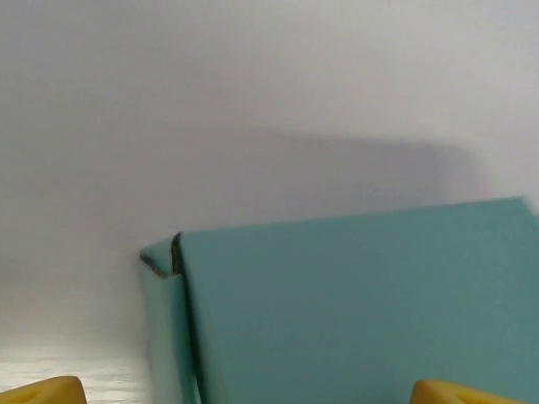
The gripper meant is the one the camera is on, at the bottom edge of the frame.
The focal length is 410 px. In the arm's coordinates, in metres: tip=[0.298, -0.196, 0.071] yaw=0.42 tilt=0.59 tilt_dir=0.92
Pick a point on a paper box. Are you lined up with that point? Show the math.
Paper box: pixel (365, 342)
Going straight down, the gripper lands at: (255, 399)
Gap right in the image ≈ 0.033 m
Gap up in the image ≈ 0.007 m
Image right, in the arm's axes = (cos(yaw), sin(yaw)) = (cos(0.42), sin(0.42)) = (0.913, 0.408)
Image up, in the arm's axes = (-sin(yaw), cos(yaw)) = (-0.408, 0.913)
Move = gap right × image right + gap up × image up = 0.033 × (0.913, 0.408) + 0.007 × (-0.408, 0.913) = (0.027, 0.020) m
New position = tip + move = (0.298, -0.196) + (0.027, 0.020) = (0.325, -0.176) m
Length of the move = √(0.027² + 0.020²) = 0.034 m
Lined up (within 0.02 m)? 0.034 ≥ 0.02, so no
